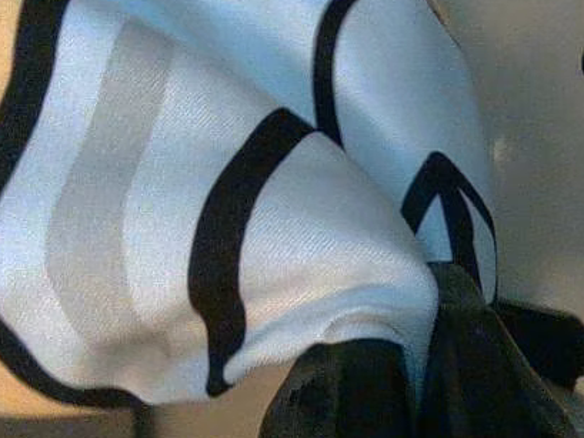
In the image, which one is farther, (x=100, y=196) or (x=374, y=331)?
(x=100, y=196)

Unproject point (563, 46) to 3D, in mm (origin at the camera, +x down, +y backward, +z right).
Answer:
(-183, -587, 287)

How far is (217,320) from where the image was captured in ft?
0.289

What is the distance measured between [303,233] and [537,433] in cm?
3.8

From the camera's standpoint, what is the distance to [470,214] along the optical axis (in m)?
0.117

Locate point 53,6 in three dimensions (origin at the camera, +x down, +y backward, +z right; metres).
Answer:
(-0.037, -0.105, -0.041)

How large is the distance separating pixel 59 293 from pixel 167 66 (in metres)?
0.041

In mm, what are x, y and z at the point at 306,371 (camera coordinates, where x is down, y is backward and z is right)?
(19, -70, 2)

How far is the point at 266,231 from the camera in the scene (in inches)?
3.22

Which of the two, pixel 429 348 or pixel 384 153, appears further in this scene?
pixel 384 153

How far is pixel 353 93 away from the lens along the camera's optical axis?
113 millimetres

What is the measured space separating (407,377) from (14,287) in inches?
2.52

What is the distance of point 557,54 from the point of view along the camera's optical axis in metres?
0.589

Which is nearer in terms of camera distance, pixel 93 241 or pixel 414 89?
pixel 93 241

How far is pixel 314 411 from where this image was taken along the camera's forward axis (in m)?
0.066

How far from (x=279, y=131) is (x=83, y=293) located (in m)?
0.040

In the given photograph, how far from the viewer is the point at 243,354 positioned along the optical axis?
0.086 meters

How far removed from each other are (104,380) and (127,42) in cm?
5.8

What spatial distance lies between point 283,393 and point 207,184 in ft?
0.114

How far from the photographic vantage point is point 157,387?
105mm

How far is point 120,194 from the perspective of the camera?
0.307 ft

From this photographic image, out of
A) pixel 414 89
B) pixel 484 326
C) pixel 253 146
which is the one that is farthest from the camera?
pixel 414 89

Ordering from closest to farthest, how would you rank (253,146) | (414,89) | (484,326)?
1. (484,326)
2. (253,146)
3. (414,89)
